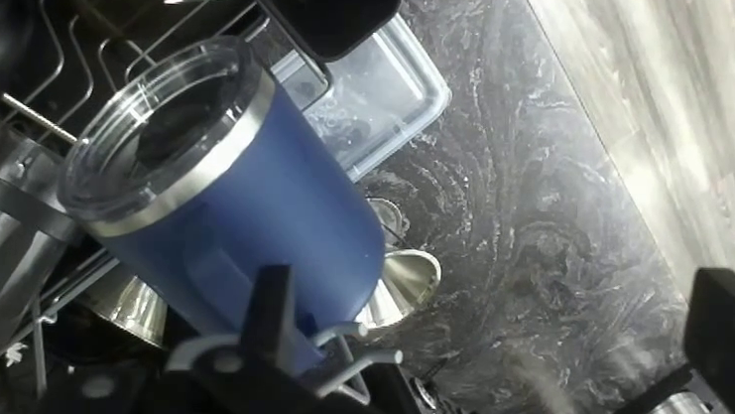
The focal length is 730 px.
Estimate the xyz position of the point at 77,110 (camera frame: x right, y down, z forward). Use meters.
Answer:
(-0.164, -0.054, 0.410)

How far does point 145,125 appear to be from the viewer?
28.4 cm

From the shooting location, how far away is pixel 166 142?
267 millimetres

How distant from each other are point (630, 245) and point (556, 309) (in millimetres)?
139

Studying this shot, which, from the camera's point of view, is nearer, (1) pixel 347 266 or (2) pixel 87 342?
(1) pixel 347 266

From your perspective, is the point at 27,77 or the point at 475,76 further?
the point at 475,76

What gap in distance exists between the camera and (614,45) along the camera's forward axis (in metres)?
2.175

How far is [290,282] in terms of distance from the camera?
5.68 inches

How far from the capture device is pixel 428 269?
716 millimetres

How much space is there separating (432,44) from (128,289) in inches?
12.76

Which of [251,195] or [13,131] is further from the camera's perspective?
[13,131]

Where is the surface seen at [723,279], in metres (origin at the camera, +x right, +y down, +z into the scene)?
(0.072, 0.015, 0.149)

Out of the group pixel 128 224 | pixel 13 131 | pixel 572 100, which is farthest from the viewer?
pixel 572 100

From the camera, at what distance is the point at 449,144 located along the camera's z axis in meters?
0.726

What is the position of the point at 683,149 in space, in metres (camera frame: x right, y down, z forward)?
(1.191, -0.217, 2.760)

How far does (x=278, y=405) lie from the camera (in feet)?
0.334

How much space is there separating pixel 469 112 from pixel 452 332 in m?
0.381

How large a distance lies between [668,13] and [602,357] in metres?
1.327

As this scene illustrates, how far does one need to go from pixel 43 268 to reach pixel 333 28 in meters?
0.209

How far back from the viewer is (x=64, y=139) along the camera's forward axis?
1.272ft

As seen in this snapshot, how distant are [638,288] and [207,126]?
102.0cm

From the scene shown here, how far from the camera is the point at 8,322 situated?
397mm

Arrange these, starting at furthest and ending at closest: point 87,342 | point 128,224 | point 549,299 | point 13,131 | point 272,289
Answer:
1. point 549,299
2. point 87,342
3. point 13,131
4. point 128,224
5. point 272,289
